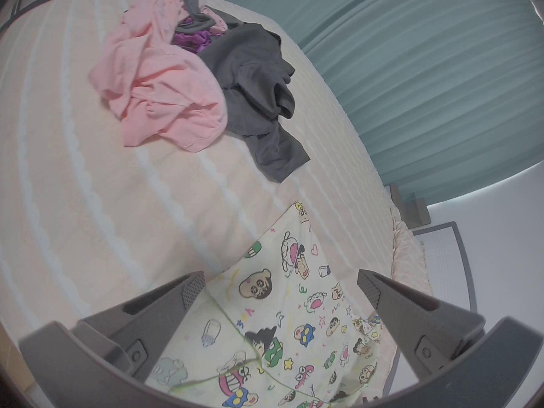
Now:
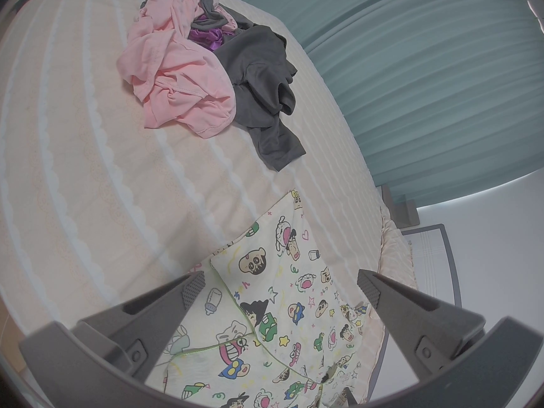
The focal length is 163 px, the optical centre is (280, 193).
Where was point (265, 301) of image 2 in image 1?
[273, 328]
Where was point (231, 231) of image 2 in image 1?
[228, 257]
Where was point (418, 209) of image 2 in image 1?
[428, 207]
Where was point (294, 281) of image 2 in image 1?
[302, 302]
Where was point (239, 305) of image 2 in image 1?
[244, 335]
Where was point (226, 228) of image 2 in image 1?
[222, 254]
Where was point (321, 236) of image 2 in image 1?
[331, 248]
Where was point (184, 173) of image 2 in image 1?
[170, 195]
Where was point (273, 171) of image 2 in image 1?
[274, 183]
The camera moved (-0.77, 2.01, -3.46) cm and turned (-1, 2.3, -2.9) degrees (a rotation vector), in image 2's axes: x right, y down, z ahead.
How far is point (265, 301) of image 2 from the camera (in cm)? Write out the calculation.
In image 1: (273, 328)
Lens distortion: too large to triangulate
Estimated depth: about 22.1 cm
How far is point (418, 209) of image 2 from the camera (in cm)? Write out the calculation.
In image 1: (428, 207)
Lens distortion: too large to triangulate
Estimated depth: about 130.7 cm
